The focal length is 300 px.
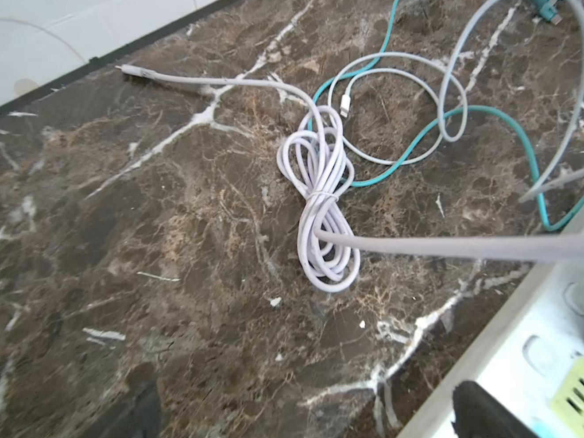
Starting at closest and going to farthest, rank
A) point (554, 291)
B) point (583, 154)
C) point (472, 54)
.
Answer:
point (554, 291), point (583, 154), point (472, 54)

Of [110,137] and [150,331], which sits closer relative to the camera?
[150,331]

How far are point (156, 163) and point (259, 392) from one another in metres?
0.167

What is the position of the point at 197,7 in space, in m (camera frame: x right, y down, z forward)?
(-0.098, -0.207, 0.323)

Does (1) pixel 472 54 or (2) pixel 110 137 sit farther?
(1) pixel 472 54

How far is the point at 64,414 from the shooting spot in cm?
16.7

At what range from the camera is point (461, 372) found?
0.154 m

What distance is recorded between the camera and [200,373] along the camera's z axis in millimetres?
175

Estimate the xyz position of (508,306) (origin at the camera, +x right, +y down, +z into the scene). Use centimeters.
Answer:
(13.4, 5.1, 17.6)

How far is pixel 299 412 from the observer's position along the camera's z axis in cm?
16.6

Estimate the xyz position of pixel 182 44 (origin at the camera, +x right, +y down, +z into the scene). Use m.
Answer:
(-0.097, -0.146, 0.277)

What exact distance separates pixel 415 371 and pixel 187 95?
25.6 centimetres

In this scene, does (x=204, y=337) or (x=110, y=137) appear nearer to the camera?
(x=204, y=337)

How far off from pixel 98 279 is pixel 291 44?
23.7 cm

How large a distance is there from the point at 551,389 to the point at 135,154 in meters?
0.294

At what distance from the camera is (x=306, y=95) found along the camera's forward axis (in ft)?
0.783

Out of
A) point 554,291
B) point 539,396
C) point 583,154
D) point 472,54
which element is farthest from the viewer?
point 472,54

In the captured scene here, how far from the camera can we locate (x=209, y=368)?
0.176 m

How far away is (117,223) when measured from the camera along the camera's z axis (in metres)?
0.211

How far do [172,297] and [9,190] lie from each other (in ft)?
0.472

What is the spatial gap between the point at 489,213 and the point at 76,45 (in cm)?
37.5

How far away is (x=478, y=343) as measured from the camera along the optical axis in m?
0.165

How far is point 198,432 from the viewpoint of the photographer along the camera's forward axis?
0.163 metres
